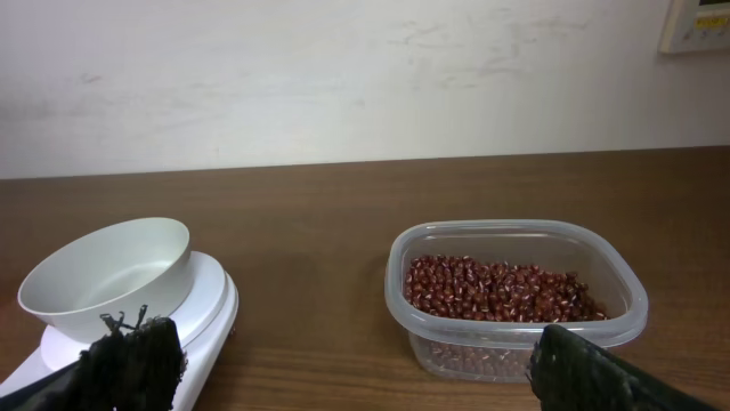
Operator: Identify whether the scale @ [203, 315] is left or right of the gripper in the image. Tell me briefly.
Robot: Pretty sure it's left.
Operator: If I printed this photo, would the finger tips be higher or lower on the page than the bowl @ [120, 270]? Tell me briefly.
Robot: In the photo, the finger tips appear lower than the bowl @ [120, 270].
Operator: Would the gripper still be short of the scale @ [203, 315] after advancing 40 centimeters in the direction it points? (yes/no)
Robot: No.
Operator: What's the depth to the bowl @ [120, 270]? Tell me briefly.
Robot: The depth is 34.3 centimeters.
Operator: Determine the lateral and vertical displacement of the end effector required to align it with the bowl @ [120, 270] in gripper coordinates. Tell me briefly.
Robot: Shift 22.7 centimeters to the left and 12.7 centimeters down.
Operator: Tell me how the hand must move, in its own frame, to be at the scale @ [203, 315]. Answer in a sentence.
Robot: It's 12.9 centimeters to the left, 13.5 centimeters down and 16.2 centimeters forward.
